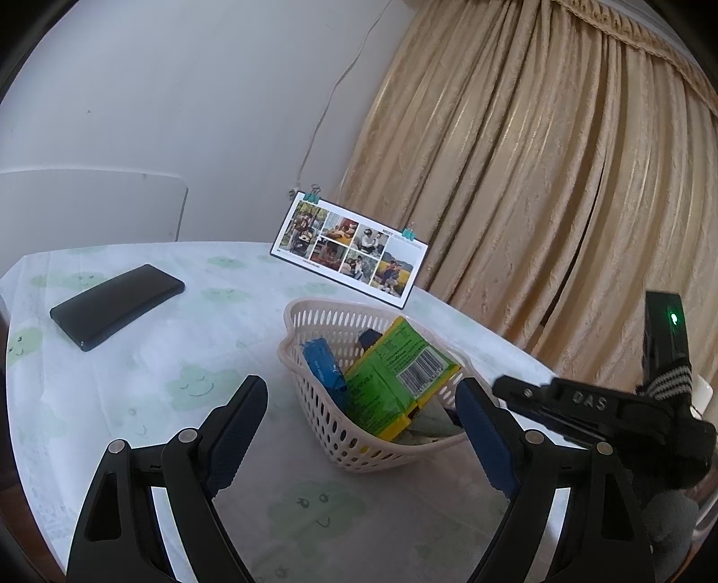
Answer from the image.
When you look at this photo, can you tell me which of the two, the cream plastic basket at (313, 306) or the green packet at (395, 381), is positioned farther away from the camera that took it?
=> the cream plastic basket
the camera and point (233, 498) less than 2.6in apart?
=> no
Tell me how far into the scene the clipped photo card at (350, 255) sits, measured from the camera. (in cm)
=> 53.7cm
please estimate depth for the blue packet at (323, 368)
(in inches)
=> 7.0in
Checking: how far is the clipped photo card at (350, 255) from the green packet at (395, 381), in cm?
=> 38.5cm
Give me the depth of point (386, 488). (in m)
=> 0.172m
